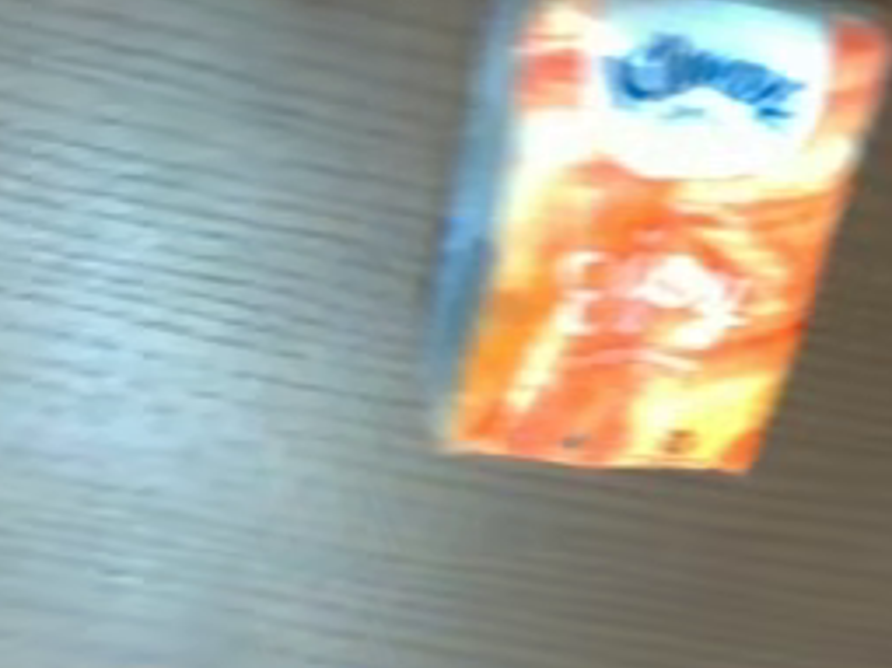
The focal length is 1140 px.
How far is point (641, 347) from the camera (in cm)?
16.5
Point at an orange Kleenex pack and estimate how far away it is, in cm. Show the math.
Pixel: (676, 92)
Opposite edges: (461, 181), (828, 254)
Apparent span = √((828 − 461)² + (254 − 181)²) = 374 px
True span ≈ 5.4 cm
Distance from the camera = focal length × true span / apparent span = 1140 × 5.4 / 374 = 16.5 cm
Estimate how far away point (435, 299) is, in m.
0.19
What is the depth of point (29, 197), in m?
0.18
